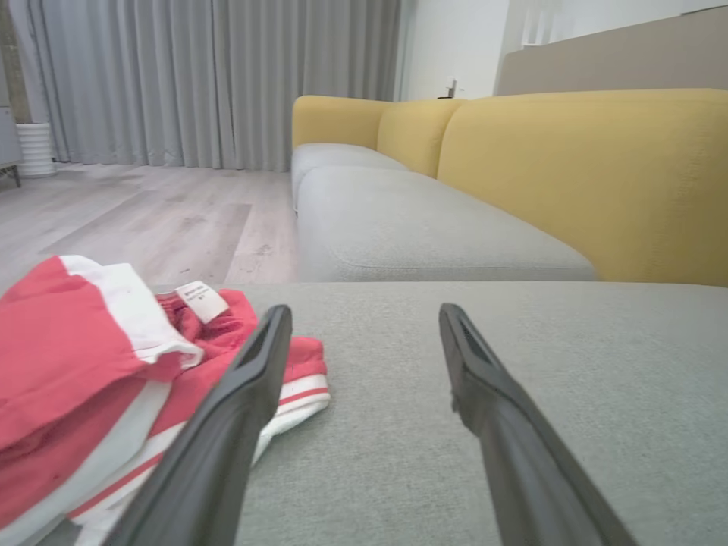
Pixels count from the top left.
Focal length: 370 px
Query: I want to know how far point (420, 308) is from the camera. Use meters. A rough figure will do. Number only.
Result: 0.39
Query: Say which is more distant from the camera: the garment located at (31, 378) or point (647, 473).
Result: point (647, 473)
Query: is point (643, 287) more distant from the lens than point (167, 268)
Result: No.
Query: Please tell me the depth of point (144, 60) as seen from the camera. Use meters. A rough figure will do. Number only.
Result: 3.01
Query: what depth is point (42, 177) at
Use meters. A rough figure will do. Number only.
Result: 2.57
